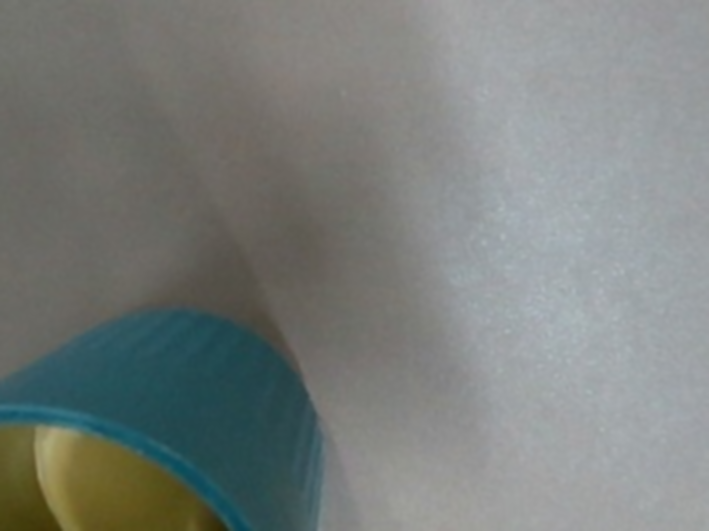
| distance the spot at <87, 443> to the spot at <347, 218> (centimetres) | 8 |
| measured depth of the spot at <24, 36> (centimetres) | 22 |
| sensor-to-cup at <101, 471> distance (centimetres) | 22 |
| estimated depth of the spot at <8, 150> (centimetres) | 22 |
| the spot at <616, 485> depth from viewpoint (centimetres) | 23 |
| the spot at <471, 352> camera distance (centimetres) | 23 |
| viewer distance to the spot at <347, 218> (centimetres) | 22 |
